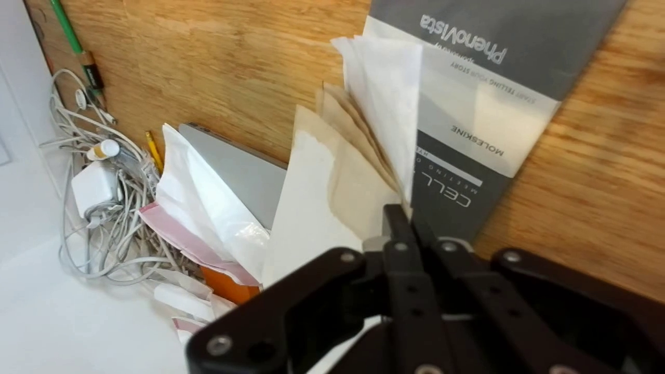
Looking at point (25, 163) and point (431, 103), the camera sits closer to point (431, 103).
Point (4, 146) is at a depth of 57 cm.
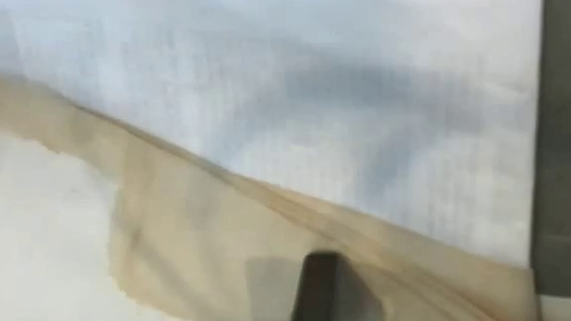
Looking at point (251, 279) and point (442, 160), the camera sits closer to point (442, 160).
Point (263, 213) is at a depth of 17 cm.
